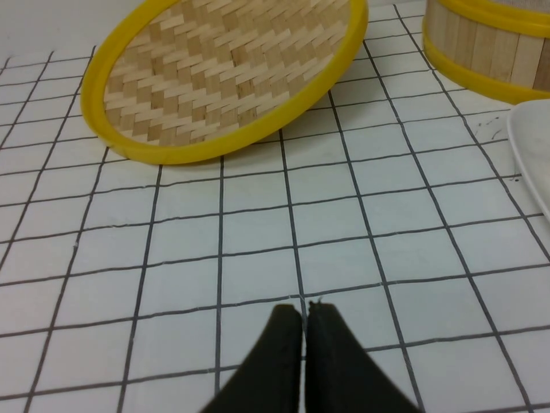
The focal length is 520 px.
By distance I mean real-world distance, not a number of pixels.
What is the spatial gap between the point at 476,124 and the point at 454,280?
0.154 meters

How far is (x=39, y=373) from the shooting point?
257 millimetres

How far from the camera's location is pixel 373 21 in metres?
0.521

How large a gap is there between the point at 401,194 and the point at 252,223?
97mm

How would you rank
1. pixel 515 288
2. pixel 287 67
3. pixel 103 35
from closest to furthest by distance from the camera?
pixel 515 288 → pixel 287 67 → pixel 103 35

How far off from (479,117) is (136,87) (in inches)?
10.42

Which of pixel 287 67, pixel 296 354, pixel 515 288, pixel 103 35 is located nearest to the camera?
pixel 296 354

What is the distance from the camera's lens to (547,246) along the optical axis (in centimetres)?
28.7

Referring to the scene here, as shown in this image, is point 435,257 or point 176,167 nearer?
point 435,257

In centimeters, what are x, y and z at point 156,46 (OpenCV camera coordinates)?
(-9.6, -12.9, 42.6)

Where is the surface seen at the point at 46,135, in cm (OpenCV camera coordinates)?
(-17.9, -5.6, 41.6)

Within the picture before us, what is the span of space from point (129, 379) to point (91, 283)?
2.76 inches

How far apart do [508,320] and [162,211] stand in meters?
0.212

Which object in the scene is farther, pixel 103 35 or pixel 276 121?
pixel 103 35

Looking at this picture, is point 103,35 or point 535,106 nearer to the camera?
point 535,106

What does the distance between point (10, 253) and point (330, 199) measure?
0.199 meters

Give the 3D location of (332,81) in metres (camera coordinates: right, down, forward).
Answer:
(0.038, -0.083, 0.341)

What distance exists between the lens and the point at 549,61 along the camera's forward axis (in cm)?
35.5

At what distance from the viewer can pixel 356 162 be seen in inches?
14.05

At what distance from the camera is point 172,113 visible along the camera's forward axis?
39.8cm

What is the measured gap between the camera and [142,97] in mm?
409

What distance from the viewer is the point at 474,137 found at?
1.205 feet

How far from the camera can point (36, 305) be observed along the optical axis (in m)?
0.288
